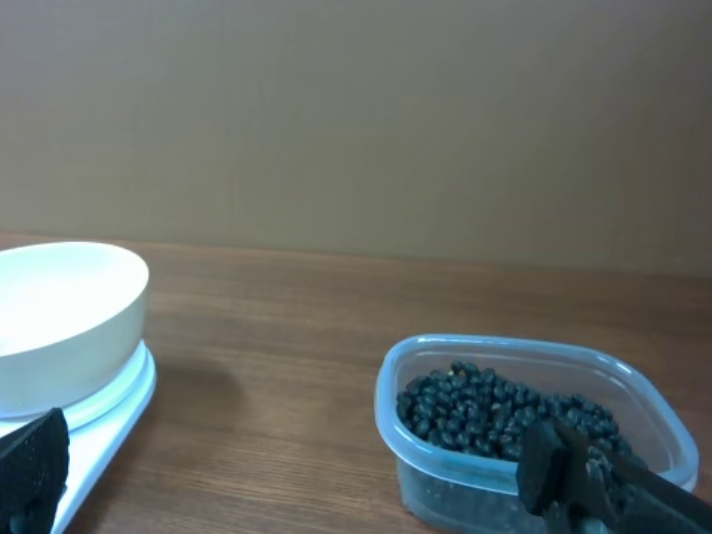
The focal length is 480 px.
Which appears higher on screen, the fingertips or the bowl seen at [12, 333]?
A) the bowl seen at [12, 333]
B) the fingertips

A

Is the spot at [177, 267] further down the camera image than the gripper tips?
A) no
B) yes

A

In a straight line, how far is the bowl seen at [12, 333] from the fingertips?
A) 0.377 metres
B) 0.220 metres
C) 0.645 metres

A

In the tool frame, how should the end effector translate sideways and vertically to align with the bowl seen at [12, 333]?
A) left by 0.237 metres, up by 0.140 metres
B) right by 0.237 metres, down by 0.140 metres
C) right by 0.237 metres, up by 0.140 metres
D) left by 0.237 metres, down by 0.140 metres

D

